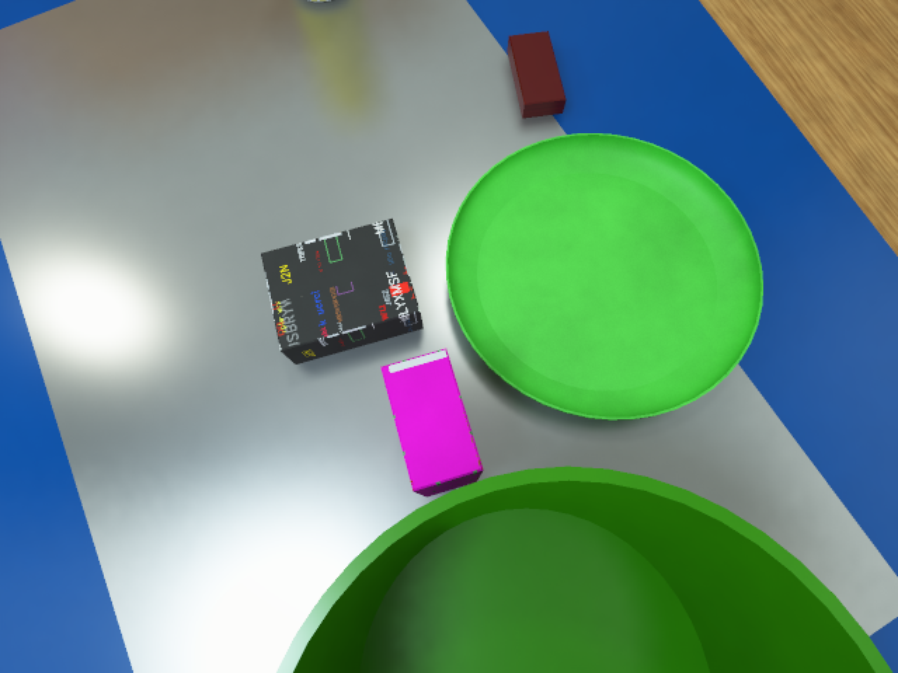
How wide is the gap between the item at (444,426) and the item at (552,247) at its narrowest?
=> Roughly 24 millimeters
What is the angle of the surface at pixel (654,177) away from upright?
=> Roughly 67°
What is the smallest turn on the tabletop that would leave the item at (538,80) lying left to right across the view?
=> Roughly 82°
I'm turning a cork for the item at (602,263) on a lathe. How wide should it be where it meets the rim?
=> Roughly 184 millimeters
